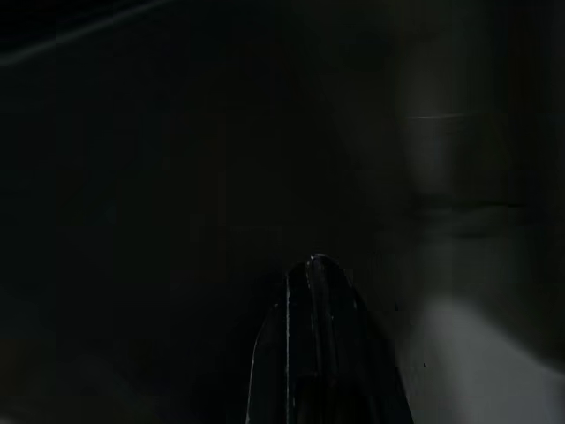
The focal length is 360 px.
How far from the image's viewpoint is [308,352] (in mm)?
63

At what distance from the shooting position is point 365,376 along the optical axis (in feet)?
0.198

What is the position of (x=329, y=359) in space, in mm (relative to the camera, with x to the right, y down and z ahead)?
(8, 26, 62)

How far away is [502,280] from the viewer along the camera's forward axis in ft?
2.646

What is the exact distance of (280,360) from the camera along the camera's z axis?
0.064 m

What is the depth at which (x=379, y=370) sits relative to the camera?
0.063 metres

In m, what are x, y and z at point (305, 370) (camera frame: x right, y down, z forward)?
(0.004, 0.028, 0.060)

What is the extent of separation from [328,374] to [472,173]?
0.813 metres

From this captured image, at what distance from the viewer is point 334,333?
0.066 meters

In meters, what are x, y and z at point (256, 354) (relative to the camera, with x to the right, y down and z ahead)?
(-0.005, 0.030, 0.071)

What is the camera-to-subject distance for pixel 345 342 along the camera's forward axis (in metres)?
0.065

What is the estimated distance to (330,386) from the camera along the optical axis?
0.193 feet

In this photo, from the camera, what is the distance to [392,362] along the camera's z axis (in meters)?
0.068
